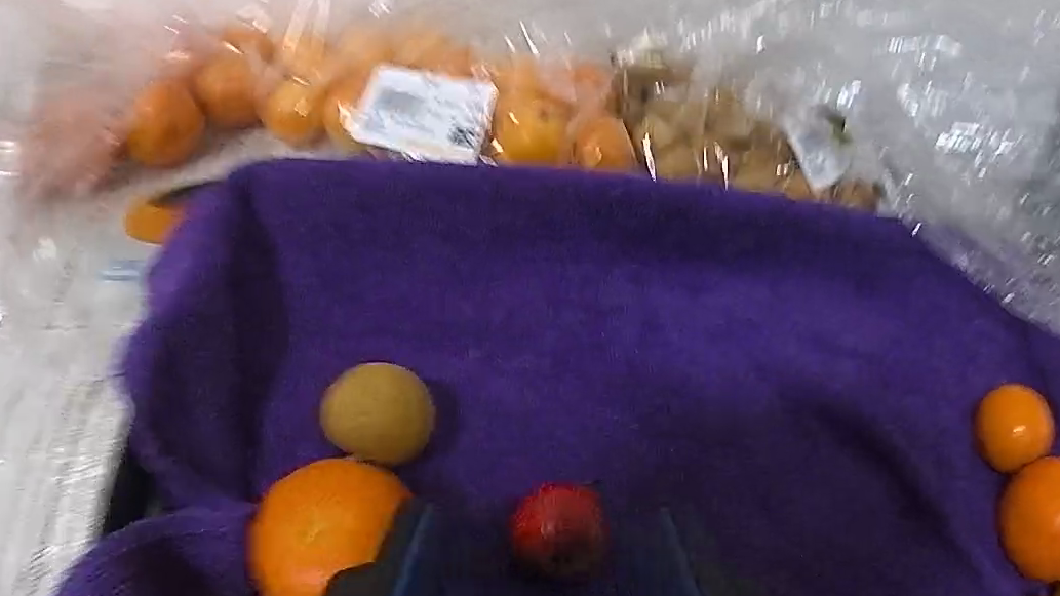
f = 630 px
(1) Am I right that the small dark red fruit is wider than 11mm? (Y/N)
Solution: Y
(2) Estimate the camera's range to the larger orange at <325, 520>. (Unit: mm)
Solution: Roughly 120mm
